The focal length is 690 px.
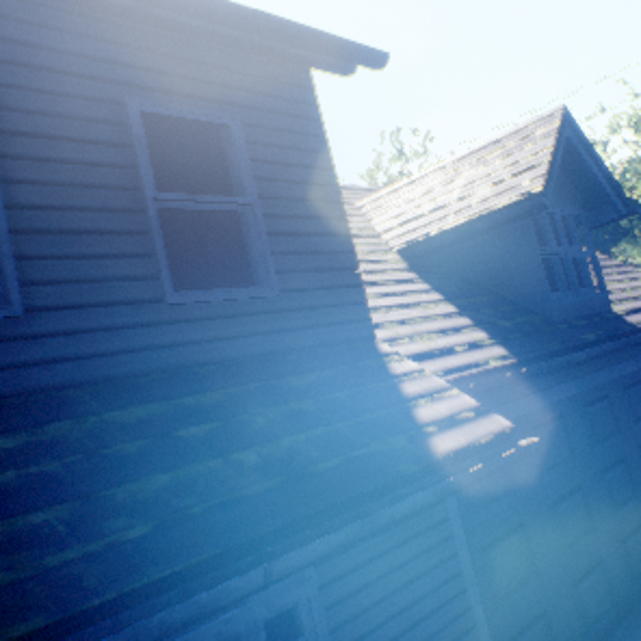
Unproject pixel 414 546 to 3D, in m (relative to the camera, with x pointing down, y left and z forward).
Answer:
(2.00, -0.88, 6.21)

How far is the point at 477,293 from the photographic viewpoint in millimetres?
9697

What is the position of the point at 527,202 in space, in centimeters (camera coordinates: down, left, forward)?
(-156, -273, 872)

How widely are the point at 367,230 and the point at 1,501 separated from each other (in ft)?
28.2

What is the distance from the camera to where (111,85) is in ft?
17.3

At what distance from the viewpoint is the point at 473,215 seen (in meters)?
9.61

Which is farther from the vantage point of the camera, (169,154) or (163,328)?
(169,154)

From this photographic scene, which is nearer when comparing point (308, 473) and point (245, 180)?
point (308, 473)

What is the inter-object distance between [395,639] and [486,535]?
166 centimetres

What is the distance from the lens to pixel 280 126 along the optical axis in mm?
6366

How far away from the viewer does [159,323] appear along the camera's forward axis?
16.6 ft

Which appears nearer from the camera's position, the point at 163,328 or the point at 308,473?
the point at 308,473

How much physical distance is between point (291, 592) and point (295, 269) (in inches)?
101

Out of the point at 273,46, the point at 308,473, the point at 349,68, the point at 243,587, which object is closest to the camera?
the point at 243,587

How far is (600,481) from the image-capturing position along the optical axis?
8.85 m

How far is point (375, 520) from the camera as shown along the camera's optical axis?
400cm

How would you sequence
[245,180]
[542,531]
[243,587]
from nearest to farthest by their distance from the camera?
[243,587] → [245,180] → [542,531]

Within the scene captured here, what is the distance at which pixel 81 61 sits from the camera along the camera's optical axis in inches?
204

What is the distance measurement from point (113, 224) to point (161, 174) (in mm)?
994

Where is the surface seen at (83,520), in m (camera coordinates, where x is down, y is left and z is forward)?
(0.94, 1.10, 3.53)

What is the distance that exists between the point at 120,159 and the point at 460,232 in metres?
5.53

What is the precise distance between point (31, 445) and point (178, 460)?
2.49 ft

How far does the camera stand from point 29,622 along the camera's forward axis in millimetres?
2955
